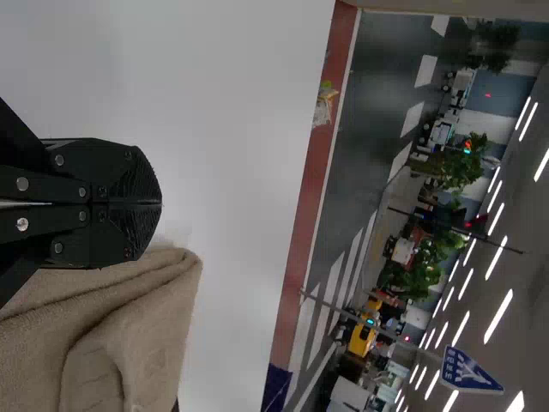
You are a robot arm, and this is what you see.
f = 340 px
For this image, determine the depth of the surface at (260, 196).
Approximately 0.485 m.
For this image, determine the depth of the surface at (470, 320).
Approximately 7.939 m.
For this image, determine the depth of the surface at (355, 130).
Approximately 3.671 m.
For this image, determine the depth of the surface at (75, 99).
Approximately 0.221 m.
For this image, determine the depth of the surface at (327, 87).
Approximately 2.005 m.
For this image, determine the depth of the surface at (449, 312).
Approximately 10.256 m.
